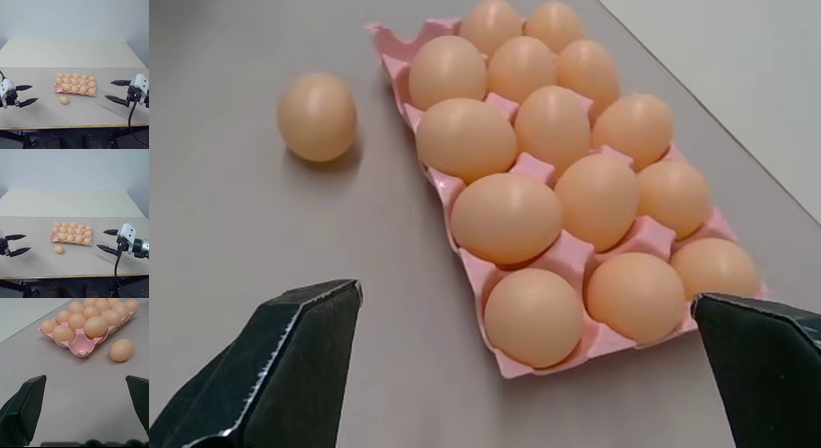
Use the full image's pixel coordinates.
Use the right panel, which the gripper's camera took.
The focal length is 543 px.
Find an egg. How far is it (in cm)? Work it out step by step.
Pixel: (318, 116)
Edges: (317, 73), (317, 164)
Apparent size = 164 - 73 = 91 px
True size ≈ 4.5 cm
Distance from the camera = focal length · true size / apparent size = 543 · 4.5 / 91 = 26.9 cm
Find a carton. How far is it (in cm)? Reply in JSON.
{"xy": [496, 350], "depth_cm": 20.5}
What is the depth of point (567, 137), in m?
0.27
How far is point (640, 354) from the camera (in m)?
0.25
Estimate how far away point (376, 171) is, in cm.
28.8
